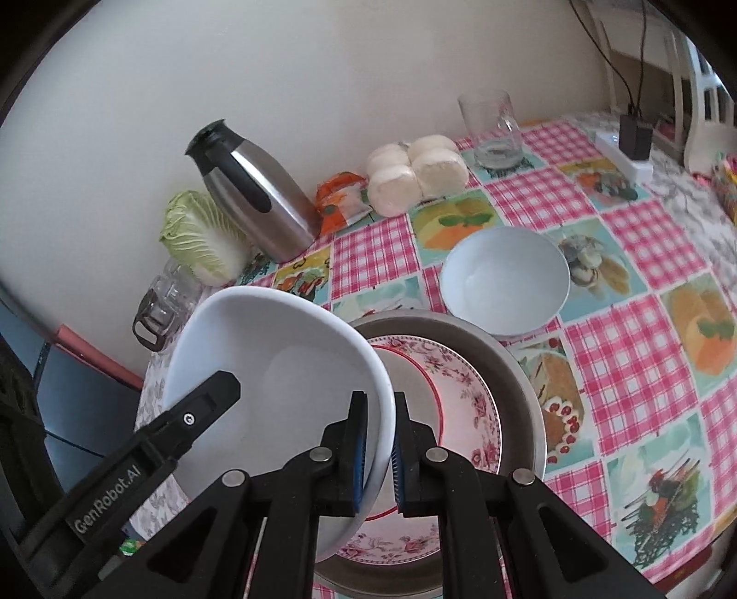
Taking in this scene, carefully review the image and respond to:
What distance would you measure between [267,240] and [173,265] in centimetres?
34.4

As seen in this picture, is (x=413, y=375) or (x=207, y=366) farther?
(x=413, y=375)

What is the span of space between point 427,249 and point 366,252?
90mm

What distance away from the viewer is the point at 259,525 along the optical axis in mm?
62

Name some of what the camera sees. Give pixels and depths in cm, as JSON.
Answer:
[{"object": "metal basin", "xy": [511, 364], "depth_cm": 17.4}, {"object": "white bowl", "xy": [281, 383], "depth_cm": 14.6}]

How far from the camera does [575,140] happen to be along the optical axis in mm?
314

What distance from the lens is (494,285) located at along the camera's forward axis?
245 millimetres

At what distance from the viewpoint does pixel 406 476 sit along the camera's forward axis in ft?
0.231

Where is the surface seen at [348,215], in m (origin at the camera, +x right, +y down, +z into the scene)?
(-0.040, -0.168, 0.413)

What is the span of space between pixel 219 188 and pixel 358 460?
44.2 centimetres

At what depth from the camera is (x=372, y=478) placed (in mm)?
84

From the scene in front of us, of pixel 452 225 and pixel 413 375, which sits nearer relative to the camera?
pixel 413 375

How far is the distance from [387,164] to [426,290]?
0.201 meters

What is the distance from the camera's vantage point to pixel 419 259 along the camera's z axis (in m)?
0.336

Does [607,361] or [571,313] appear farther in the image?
[571,313]

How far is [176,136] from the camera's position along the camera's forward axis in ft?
1.277

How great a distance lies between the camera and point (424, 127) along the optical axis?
45.3 cm

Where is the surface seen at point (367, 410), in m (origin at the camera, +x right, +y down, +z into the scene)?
(-0.002, 0.034, 0.108)
